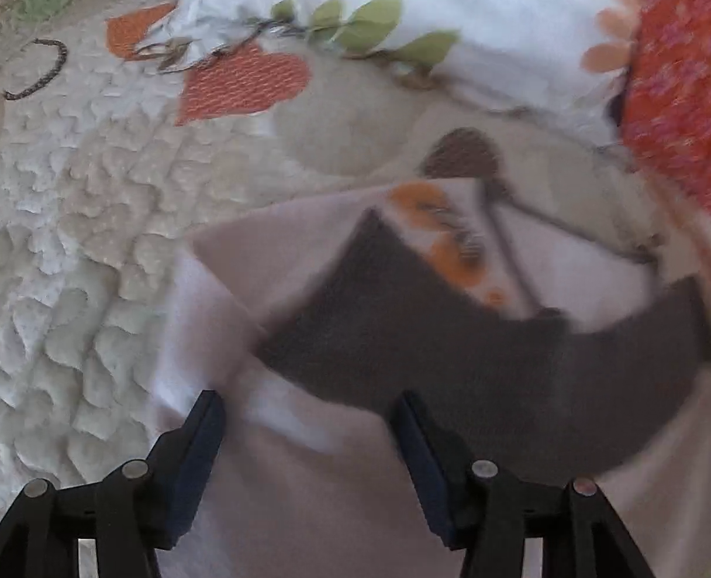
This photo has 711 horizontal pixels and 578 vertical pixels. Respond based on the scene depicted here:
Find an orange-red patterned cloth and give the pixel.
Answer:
(707, 99)

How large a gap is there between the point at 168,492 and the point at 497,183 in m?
0.227

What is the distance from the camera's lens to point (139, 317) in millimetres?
123

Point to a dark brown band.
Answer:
(461, 357)

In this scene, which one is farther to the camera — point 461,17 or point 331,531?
point 461,17

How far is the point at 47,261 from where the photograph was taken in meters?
0.114

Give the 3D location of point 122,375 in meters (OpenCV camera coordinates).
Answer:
(-0.087, 0.033, 0.112)

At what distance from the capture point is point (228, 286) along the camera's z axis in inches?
5.37

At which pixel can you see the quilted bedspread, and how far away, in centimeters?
(40, 263), 11.2 centimeters

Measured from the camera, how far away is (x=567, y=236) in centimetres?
20.8

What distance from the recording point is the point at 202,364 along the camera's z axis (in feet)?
0.398

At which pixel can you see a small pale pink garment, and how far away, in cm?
(315, 526), 10.8 cm

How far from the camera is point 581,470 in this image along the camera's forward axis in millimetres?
138

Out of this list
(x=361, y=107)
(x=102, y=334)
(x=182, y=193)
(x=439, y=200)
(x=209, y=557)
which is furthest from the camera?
(x=361, y=107)

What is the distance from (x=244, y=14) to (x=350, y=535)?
30.2 centimetres

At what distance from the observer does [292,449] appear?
4.63 inches

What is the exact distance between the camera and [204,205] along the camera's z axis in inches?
5.95

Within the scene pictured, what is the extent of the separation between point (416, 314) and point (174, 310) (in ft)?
0.320

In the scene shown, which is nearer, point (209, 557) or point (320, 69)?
point (209, 557)

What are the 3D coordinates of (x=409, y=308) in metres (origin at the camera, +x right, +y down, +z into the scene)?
(0.022, 0.008, 0.150)

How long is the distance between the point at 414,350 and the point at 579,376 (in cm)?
10.1
